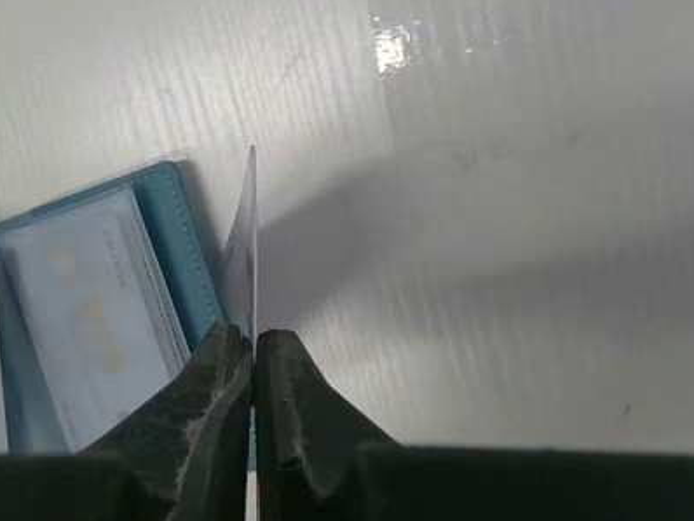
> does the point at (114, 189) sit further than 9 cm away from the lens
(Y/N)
Y
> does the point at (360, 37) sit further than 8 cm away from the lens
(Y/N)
Y
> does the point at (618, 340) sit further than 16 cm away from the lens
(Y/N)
Y
